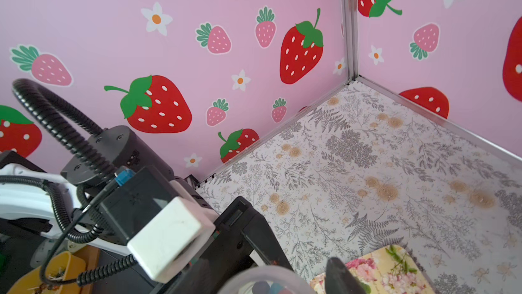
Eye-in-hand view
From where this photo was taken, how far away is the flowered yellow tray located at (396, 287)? 408 mm
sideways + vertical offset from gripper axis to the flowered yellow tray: right: 250 mm, then down: 311 mm
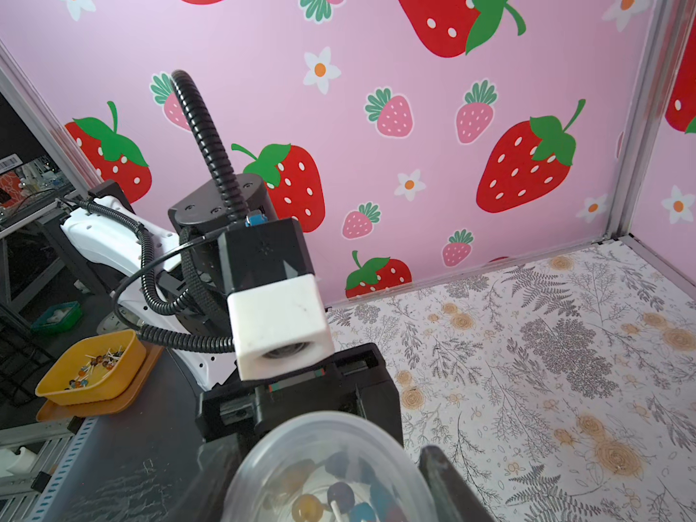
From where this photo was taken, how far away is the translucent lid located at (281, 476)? 95 mm
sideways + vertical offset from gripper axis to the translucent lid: left: 14 mm, then down: 1 mm
